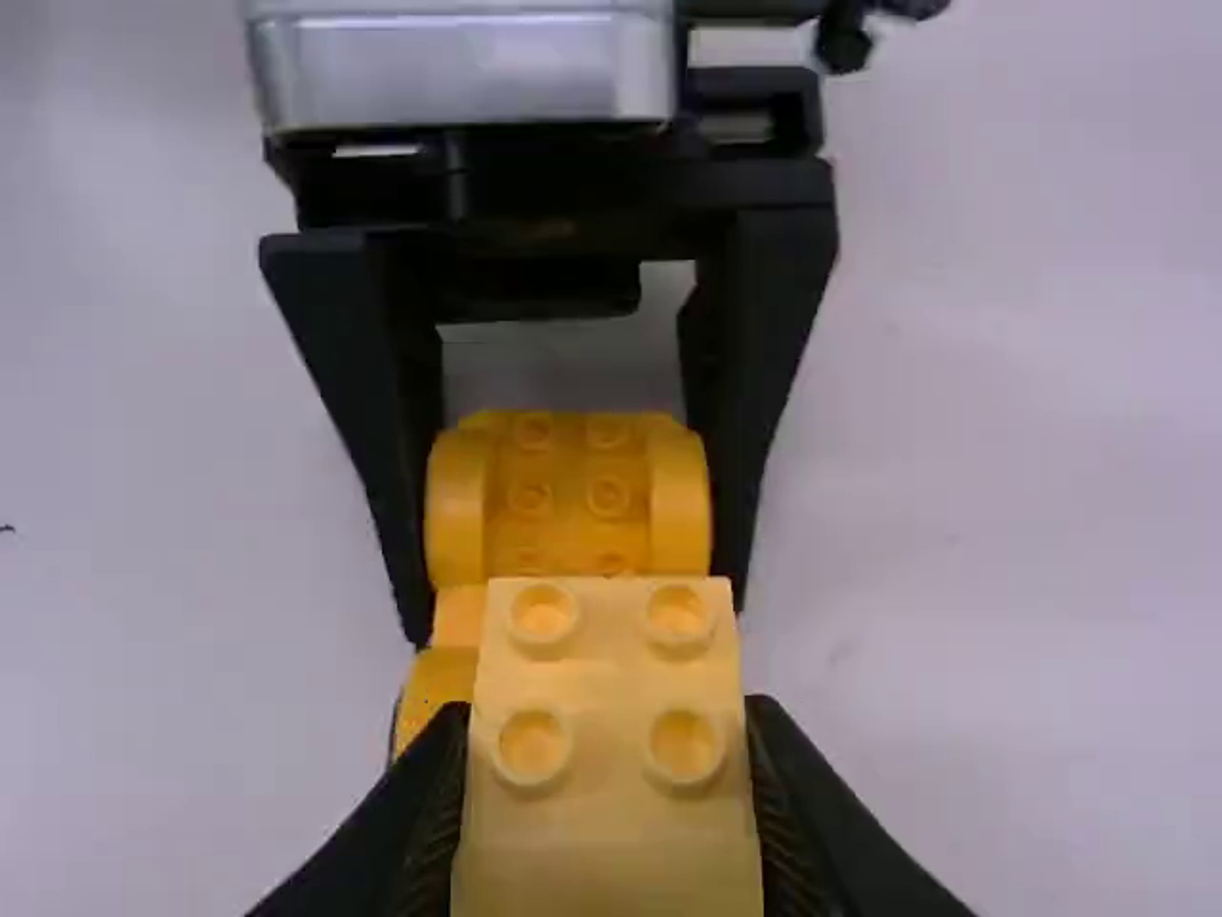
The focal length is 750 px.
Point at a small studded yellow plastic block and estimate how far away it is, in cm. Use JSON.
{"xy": [608, 774], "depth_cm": 8.1}
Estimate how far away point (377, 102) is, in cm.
7.8
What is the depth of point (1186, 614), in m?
0.171
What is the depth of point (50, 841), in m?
0.140
